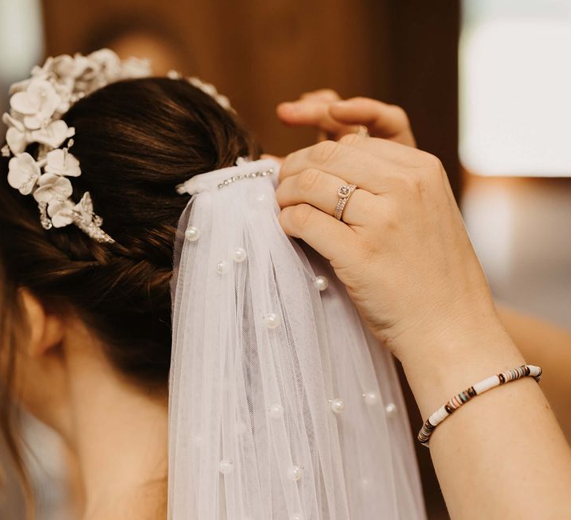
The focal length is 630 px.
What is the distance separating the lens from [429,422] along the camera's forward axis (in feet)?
2.34

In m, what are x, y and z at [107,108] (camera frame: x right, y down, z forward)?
(-0.25, -0.22, 0.90)

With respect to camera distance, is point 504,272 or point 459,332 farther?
point 504,272

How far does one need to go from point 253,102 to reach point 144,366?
188 centimetres

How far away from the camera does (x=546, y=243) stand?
10.3ft

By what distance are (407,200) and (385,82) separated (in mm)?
2126

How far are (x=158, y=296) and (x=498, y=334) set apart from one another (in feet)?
1.42

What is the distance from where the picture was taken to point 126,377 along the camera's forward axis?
917 millimetres

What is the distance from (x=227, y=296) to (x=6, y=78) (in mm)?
2282

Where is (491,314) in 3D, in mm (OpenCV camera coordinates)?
(242, 64, 744)

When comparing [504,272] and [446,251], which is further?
[504,272]

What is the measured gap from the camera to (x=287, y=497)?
742mm

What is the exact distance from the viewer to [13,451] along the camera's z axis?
118cm

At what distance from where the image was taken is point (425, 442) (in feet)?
2.45

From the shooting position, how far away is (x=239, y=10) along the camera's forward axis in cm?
258

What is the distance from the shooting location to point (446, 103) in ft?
9.11

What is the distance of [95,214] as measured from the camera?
33.5 inches

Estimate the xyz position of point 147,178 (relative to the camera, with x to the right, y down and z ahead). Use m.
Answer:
(-0.18, -0.11, 0.84)

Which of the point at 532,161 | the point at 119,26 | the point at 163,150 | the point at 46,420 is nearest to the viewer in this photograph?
the point at 163,150

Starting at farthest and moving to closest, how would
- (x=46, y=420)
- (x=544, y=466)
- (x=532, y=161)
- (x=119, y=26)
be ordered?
(x=532, y=161)
(x=119, y=26)
(x=46, y=420)
(x=544, y=466)

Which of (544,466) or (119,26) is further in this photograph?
(119,26)

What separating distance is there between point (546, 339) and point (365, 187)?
1.95 ft

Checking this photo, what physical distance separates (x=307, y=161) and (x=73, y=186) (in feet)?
1.08
